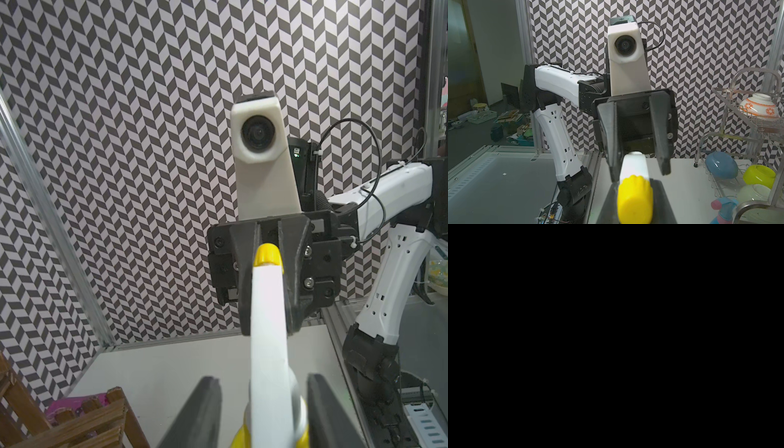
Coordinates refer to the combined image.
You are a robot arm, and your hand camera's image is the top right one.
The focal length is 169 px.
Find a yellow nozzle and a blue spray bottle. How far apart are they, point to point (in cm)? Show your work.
Yellow nozzle: pixel (635, 200), depth ≈ 6.2 cm
Blue spray bottle: pixel (719, 221), depth ≈ 36.0 cm
Difference in the image plane ≈ 30.4 cm
Depth difference = 36.0 - 6.2 = 29.8 cm
Total distance = sqrt(difference in the image plane^2 + depth difference^2) = sqrt(30.4^2 + 29.8^2) = 42.6 cm
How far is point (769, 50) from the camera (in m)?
0.686
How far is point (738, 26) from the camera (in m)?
0.664
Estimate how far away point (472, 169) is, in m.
0.669
